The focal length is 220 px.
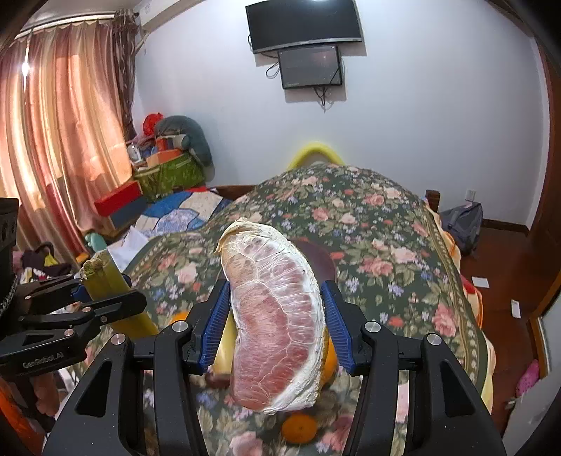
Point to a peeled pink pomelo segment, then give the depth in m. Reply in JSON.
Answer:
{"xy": [275, 316], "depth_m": 0.102}

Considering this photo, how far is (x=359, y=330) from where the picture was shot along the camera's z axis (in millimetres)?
74

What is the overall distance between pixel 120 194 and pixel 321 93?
1.377m

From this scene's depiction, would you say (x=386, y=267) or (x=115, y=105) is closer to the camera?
(x=386, y=267)

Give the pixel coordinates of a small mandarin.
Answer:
[300,428]

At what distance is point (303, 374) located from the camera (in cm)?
8.9

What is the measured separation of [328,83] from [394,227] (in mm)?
1109

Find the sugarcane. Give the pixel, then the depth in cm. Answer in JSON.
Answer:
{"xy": [105, 281], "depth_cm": 12.1}

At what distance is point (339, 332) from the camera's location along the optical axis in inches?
3.14

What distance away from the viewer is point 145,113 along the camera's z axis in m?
1.691

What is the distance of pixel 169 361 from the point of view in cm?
5.7

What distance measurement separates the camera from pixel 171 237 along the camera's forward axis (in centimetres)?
53.3

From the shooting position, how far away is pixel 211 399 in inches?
7.30

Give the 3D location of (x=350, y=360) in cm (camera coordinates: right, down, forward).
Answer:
(2.7, 4.5, 6.3)

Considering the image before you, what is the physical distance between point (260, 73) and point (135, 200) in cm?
118.7

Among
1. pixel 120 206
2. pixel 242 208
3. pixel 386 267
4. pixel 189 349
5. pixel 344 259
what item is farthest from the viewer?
pixel 120 206

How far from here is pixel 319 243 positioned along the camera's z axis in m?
0.439

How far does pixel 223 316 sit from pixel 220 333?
0.010 m

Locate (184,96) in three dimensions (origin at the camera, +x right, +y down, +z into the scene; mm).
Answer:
(-772, -1170, 1492)

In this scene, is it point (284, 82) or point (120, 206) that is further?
point (284, 82)
